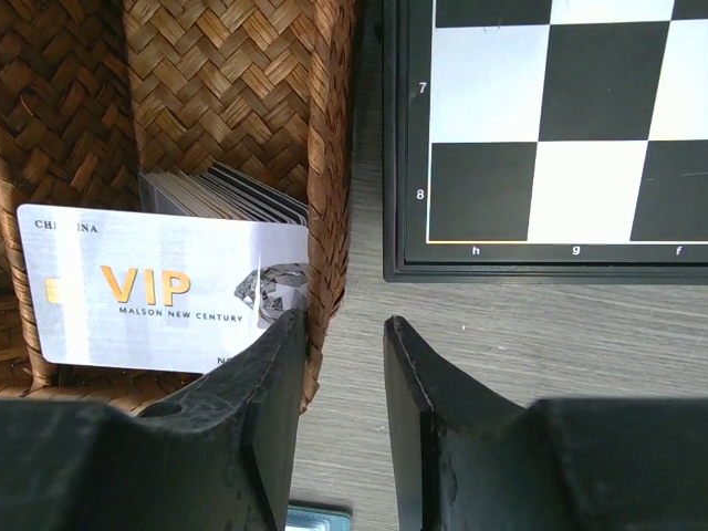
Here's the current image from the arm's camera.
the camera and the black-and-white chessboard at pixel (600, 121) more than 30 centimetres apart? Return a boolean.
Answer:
false
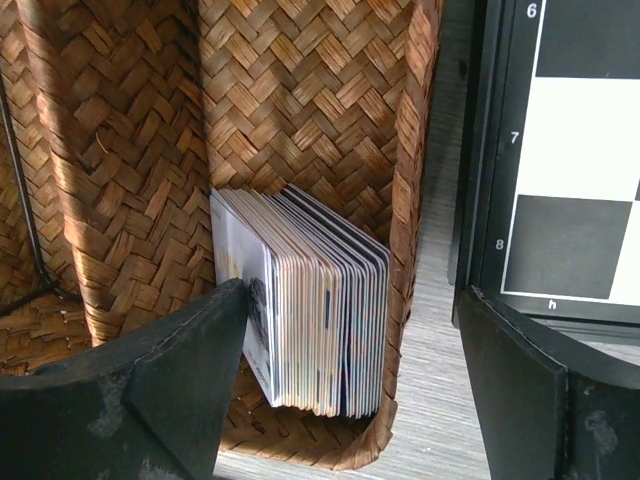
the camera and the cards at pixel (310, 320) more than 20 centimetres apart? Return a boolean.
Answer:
false
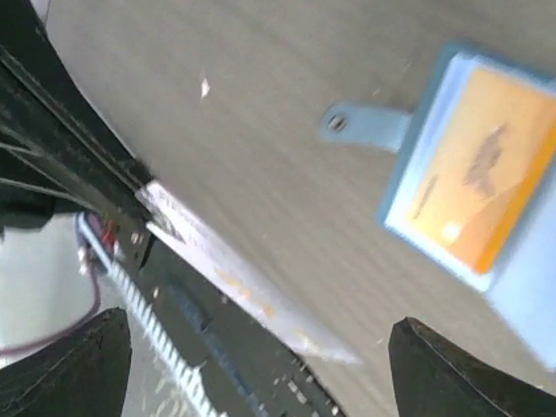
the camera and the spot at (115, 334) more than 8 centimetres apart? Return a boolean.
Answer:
true
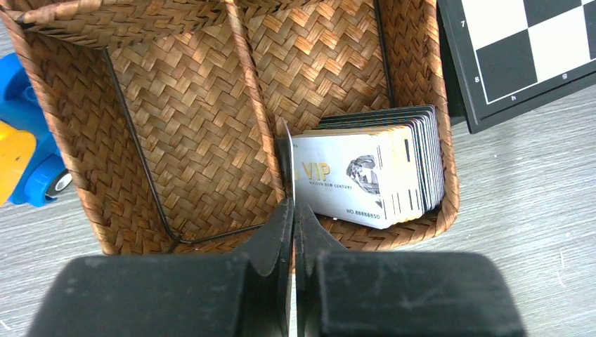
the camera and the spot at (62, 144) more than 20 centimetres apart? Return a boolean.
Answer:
false
